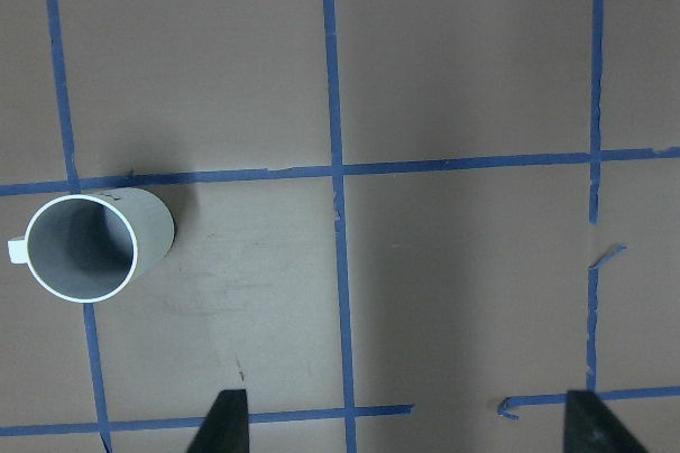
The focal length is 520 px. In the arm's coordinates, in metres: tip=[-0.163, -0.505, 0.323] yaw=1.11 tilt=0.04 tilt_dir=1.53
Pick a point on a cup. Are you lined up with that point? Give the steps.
Cup: pixel (85, 245)
Going straight down, the gripper lands at: (365, 244)
Gap right in the image ~ -0.248 m
Gap up in the image ~ 0.007 m
Image right, in the arm's axes = (cos(yaw), sin(yaw)) = (cos(1.11), sin(1.11)) = (0.445, 0.896)
Image up, in the arm's axes = (-sin(yaw), cos(yaw)) = (-0.896, 0.445)
Move = gap right * image right + gap up * image up = -0.248 * (0.445, 0.896) + 0.007 * (-0.896, 0.445) = (-0.117, -0.219) m
Target = tip + move = (-0.163, -0.505) + (-0.117, -0.219) = (-0.280, -0.724) m
Distance to move = sqrt((-0.117)**2 + (-0.219)**2) = 0.248 m
Lined up (within 0.02 m)? 0.248 >= 0.02, so no
